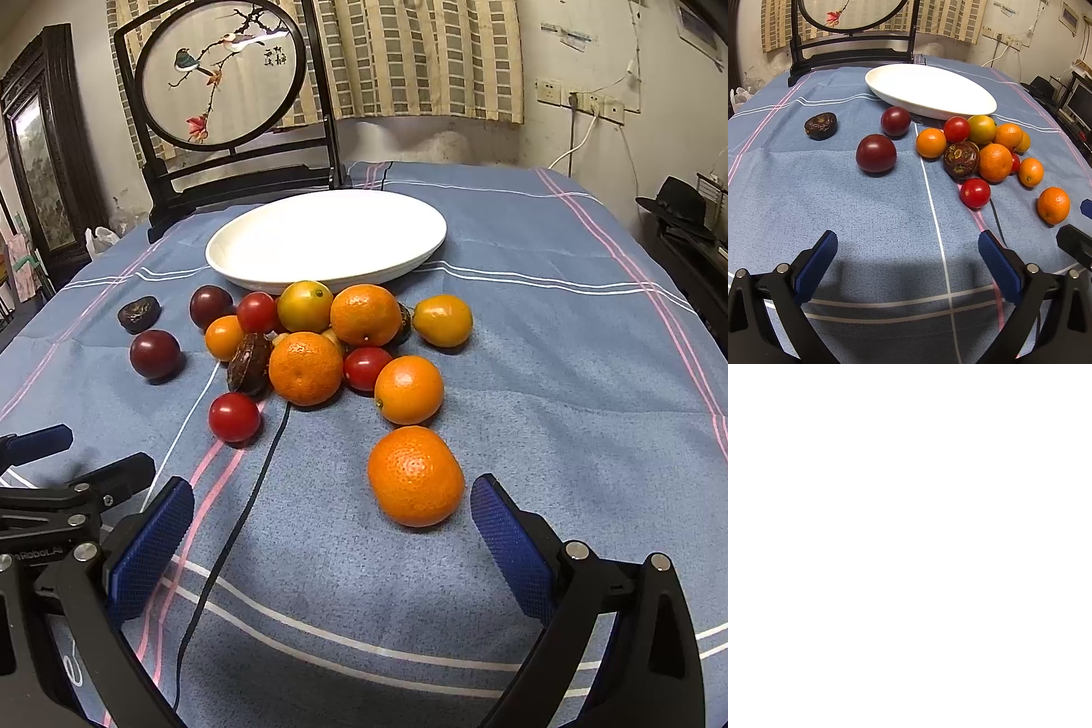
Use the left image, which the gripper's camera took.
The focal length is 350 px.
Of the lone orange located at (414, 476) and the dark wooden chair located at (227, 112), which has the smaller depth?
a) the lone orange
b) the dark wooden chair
a) the lone orange
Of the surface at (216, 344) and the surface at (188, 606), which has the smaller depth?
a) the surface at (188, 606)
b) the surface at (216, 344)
a) the surface at (188, 606)
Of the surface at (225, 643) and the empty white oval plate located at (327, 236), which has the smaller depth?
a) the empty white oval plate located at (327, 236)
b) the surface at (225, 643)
b) the surface at (225, 643)
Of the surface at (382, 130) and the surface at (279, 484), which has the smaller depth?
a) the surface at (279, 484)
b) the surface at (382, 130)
a) the surface at (279, 484)
